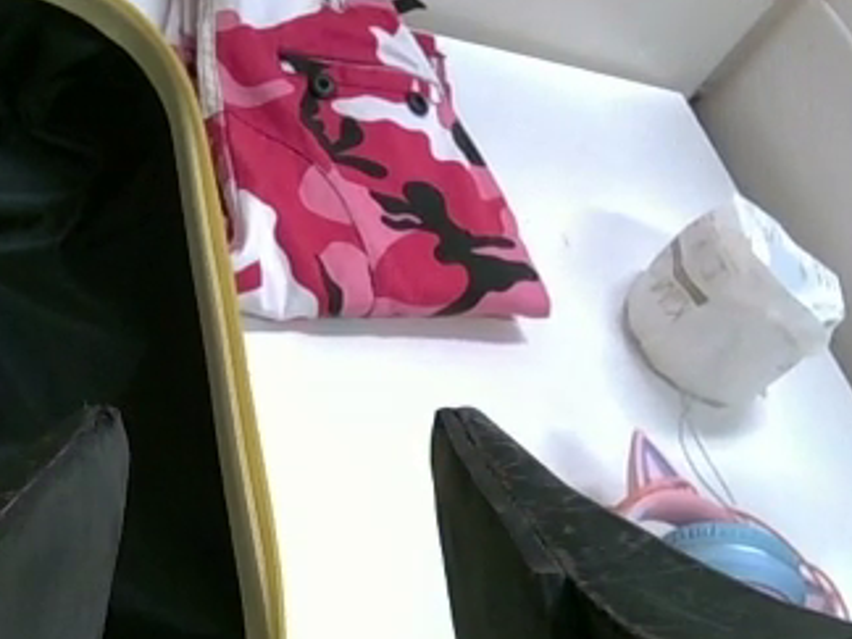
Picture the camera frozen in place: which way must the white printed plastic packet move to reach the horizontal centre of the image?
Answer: left
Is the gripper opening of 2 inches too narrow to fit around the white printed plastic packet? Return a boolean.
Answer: true
